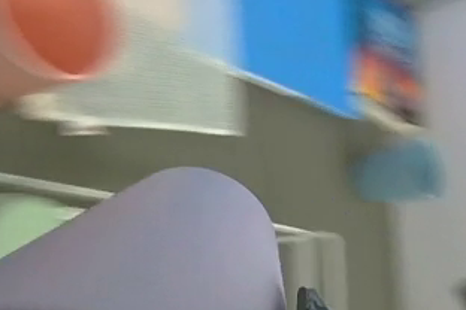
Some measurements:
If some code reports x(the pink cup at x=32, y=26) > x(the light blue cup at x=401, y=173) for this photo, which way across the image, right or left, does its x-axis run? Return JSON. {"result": "left"}
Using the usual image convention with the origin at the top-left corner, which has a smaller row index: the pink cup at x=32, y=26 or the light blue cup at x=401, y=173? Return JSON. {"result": "the pink cup"}
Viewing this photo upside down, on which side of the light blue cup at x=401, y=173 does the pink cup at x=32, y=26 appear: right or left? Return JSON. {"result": "right"}
